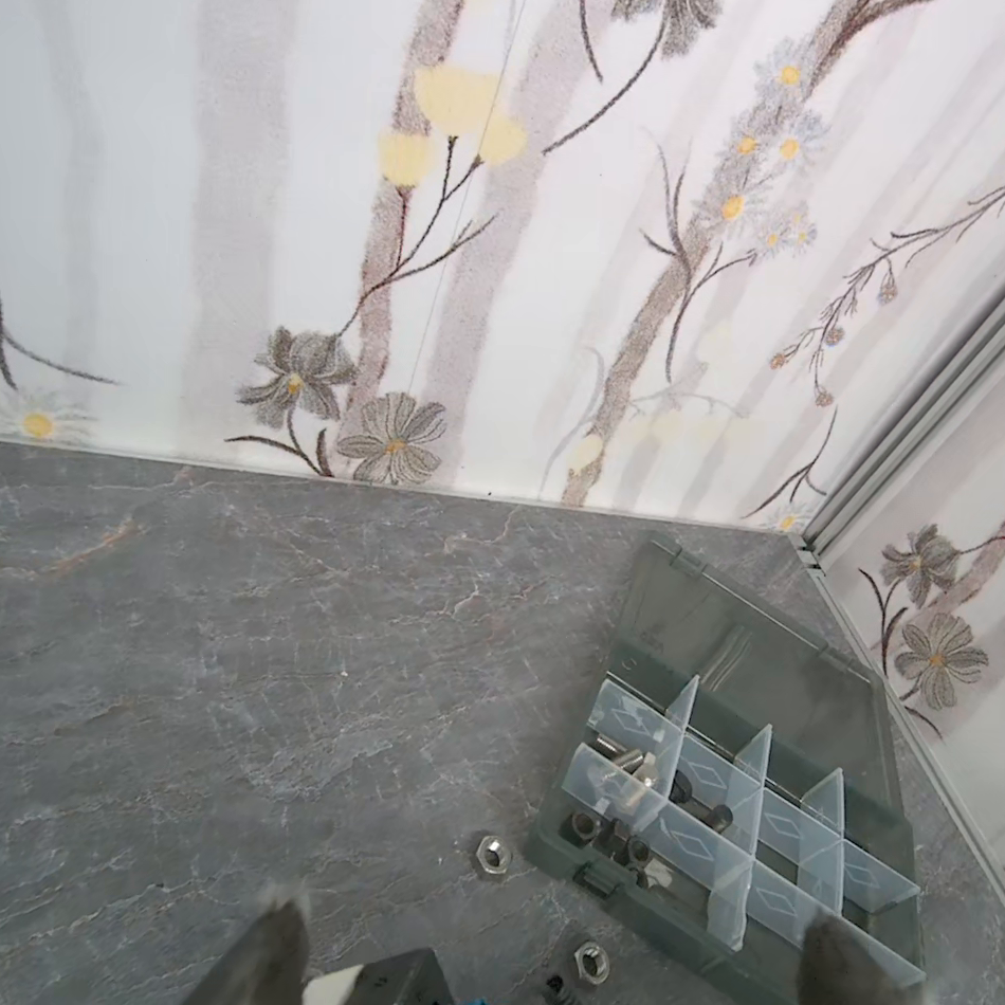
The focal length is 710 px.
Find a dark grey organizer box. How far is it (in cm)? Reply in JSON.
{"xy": [675, 929], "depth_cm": 46.4}
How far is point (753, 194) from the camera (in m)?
0.621
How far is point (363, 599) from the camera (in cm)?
58.4
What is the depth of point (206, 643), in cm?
50.3
